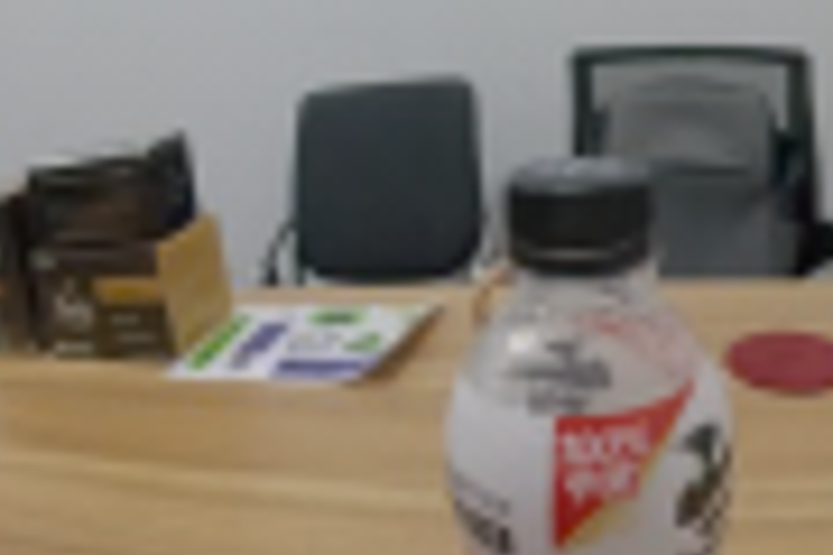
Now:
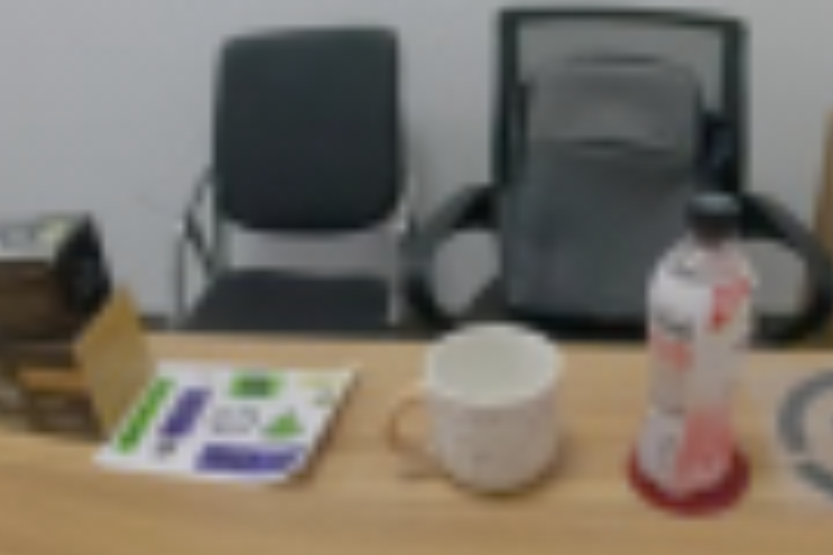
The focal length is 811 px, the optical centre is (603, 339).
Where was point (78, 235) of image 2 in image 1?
[169, 146]
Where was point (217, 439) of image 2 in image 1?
[294, 355]
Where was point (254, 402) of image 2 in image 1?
[336, 328]
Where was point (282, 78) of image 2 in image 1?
[361, 129]
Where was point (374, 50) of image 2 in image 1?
[451, 100]
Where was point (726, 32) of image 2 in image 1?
[790, 63]
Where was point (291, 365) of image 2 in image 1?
[375, 302]
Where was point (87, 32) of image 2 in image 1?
[167, 95]
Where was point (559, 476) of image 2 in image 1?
hidden
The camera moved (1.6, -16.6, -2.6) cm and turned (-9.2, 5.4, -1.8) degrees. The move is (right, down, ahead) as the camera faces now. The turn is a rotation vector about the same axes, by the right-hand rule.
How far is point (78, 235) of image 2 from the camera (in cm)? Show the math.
Match in image 1: (169, 146)
Lens distortion: too large to triangulate
Depth by eye ≈ 50.9 cm
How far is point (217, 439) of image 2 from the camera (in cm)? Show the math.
Match in image 1: (294, 355)
Lens distortion: too large to triangulate
Depth by eye ≈ 57.9 cm
